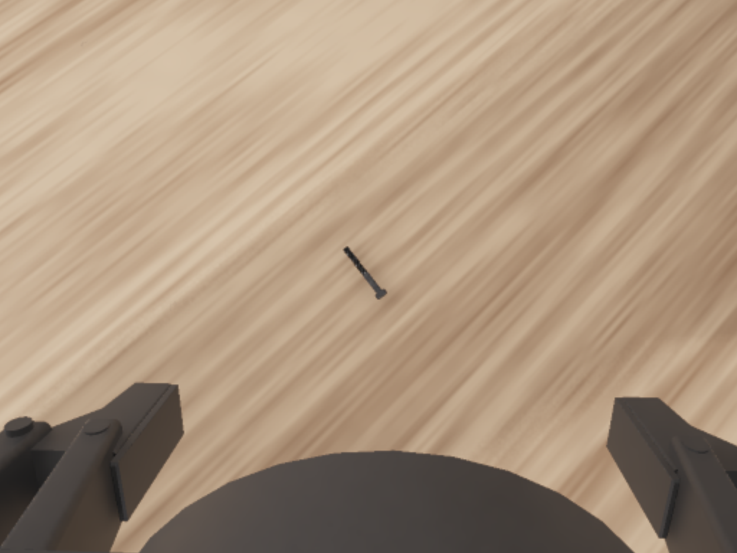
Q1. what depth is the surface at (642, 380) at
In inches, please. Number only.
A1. 9

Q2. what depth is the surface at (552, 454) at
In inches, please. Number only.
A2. 8

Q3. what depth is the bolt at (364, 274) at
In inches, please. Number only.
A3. 9

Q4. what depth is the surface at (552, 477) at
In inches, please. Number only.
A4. 8

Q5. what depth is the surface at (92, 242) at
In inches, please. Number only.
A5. 9

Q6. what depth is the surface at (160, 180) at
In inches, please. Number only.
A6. 9

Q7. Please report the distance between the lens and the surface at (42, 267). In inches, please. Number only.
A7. 9

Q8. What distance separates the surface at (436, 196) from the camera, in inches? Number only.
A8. 9

